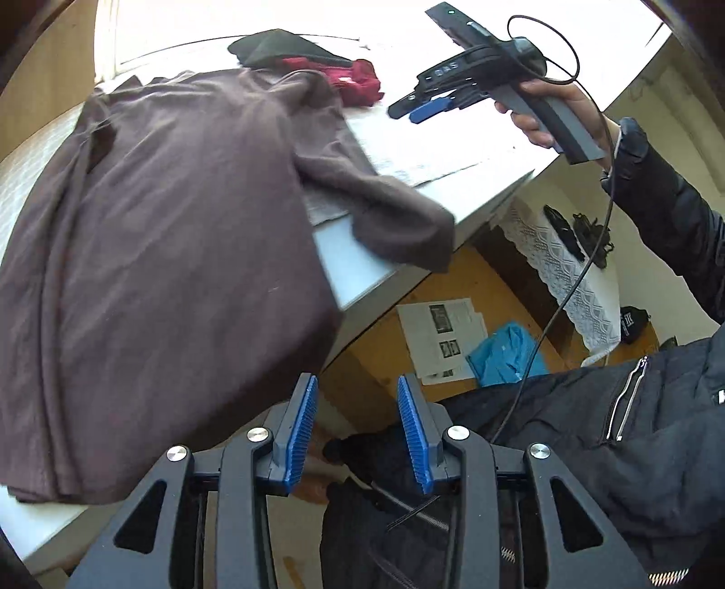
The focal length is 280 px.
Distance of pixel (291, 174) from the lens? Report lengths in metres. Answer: 0.234 m
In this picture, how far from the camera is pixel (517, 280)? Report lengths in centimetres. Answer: 91.5 cm
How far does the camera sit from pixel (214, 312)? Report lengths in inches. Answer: 6.5 in
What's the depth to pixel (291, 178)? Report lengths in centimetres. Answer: 23.2 cm
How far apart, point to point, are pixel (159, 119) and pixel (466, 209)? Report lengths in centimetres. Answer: 42.2 cm
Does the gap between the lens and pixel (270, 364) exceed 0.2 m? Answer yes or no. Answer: no
